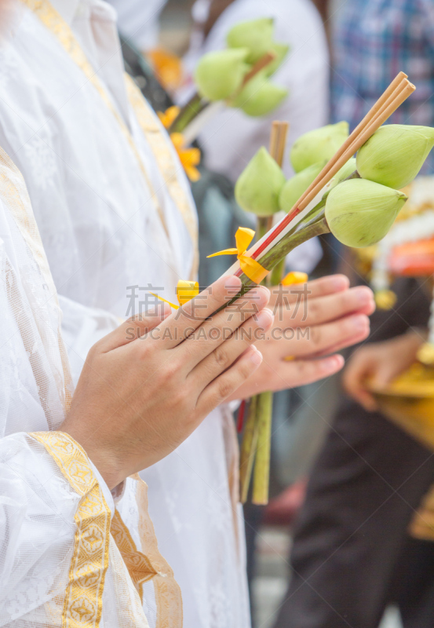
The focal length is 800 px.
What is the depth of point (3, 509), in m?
0.513
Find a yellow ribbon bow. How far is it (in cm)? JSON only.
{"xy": [243, 258], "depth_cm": 56.8}
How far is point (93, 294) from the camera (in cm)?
68.0
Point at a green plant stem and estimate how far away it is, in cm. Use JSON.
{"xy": [263, 448], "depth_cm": 71.5}
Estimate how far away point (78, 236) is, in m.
0.652
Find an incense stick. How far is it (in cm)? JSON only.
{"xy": [348, 149], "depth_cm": 55.0}
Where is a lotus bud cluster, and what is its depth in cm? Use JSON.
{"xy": [238, 64], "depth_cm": 79.9}
